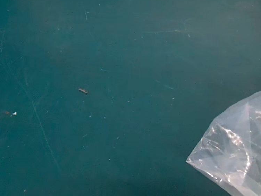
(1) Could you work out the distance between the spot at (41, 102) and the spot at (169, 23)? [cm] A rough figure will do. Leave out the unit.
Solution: 15
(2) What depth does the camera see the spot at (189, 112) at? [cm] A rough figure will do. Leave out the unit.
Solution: 20
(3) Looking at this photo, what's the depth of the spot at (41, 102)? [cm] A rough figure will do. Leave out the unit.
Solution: 24
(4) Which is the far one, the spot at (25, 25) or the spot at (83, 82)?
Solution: spot at (25, 25)
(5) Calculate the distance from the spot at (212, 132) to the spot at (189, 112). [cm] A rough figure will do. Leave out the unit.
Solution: 3
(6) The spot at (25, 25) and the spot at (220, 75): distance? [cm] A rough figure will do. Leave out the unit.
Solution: 21
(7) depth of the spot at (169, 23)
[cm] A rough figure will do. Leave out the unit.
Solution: 26
